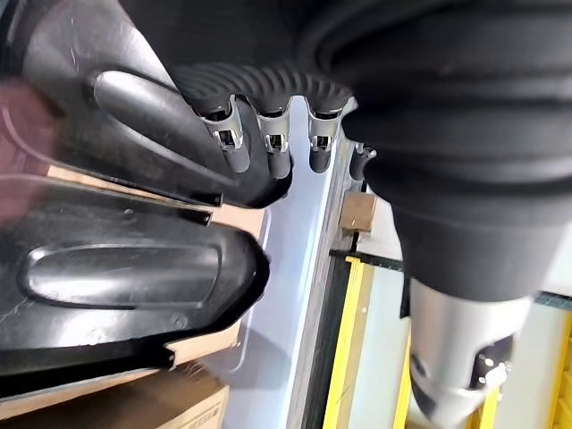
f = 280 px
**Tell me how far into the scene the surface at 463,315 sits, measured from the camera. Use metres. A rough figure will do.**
Roughly 0.06 m.

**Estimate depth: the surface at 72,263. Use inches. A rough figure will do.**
9 in from the camera.

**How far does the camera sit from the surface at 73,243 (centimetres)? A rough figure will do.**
Estimated at 23 cm.

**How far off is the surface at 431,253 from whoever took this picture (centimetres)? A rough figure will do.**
6 cm or so.

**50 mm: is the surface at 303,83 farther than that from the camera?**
Yes

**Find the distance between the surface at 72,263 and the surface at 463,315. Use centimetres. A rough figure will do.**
I get 28 cm.

